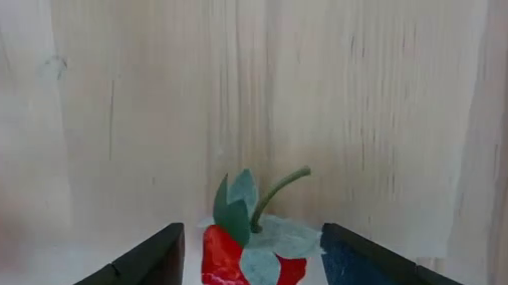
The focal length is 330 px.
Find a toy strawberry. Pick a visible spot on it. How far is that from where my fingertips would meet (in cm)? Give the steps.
Where the fingertips would meet: pixel (260, 240), depth: about 11.0 cm
Toy strawberry: pixel (255, 252), depth: about 9.5 cm
Forward = object depth - fingertip depth = 9.5 - 11.0 = -1.5 cm
Right of the fingertips: about -0.3 cm
Down from the fingertips: about 0.1 cm
Total distance = sqrt(forward^2 + right^2 + down^2) = sqrt((-1.5)^2 + (-0.3)^2 + 0.1^2) = 1.5 cm
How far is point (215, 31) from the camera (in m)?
0.103
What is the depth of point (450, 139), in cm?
11.2
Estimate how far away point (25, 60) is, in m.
0.103
